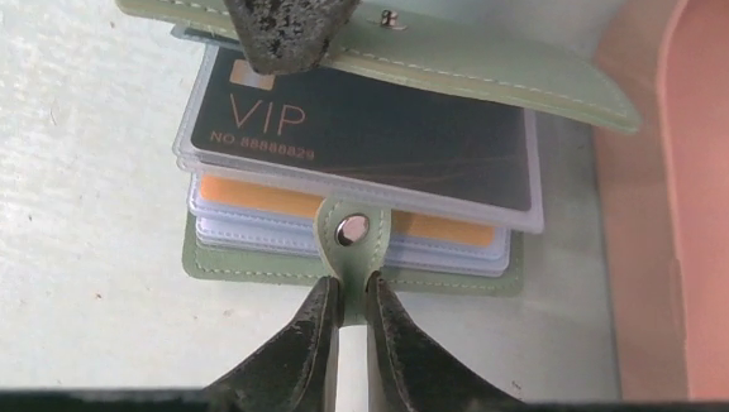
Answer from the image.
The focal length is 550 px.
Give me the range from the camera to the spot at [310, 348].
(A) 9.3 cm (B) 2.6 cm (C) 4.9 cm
A
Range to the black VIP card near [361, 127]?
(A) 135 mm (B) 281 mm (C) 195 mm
A
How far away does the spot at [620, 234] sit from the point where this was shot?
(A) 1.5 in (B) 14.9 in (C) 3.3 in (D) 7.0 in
D
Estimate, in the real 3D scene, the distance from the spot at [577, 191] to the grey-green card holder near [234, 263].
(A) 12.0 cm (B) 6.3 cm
A
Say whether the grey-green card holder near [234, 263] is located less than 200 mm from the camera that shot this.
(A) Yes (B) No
A
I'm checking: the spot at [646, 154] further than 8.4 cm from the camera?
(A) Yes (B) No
A
